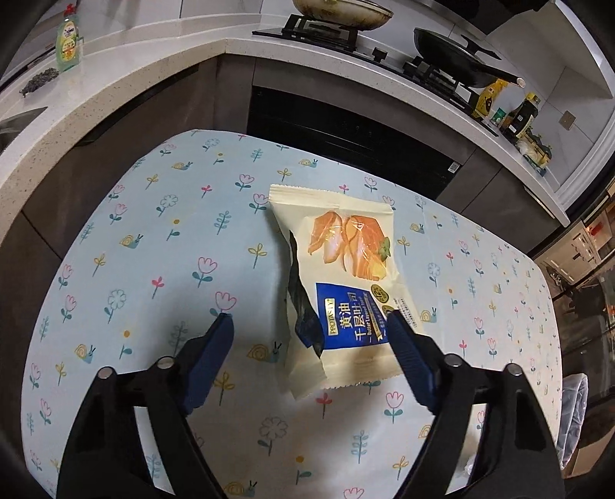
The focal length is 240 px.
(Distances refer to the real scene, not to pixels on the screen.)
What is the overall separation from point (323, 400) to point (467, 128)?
629 mm

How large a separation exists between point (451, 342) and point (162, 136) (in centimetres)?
52.7

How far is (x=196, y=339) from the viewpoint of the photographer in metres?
0.087

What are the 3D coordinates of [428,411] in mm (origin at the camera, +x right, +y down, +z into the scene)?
(92, 124, 132)

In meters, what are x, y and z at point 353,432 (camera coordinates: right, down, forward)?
(0.030, 0.120, 0.118)

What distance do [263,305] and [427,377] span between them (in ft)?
0.379

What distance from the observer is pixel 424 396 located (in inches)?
2.58

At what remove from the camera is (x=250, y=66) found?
41.6cm

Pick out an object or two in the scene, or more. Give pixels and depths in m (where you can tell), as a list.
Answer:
- table (161, 245): 0.160 m
- cream wrapper (338, 284): 0.137 m
- counter (115, 88)

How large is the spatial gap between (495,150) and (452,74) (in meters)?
0.299

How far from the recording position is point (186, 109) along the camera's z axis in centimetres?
38.5

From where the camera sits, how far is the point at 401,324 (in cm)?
9.6

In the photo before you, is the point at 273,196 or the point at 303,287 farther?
the point at 273,196

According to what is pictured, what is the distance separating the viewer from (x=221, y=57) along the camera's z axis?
1.277 feet

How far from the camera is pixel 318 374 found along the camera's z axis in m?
0.113

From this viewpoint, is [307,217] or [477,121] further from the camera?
[477,121]

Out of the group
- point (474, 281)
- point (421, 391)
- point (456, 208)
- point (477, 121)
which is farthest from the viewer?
point (456, 208)

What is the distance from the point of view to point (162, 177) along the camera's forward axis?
7.76 inches
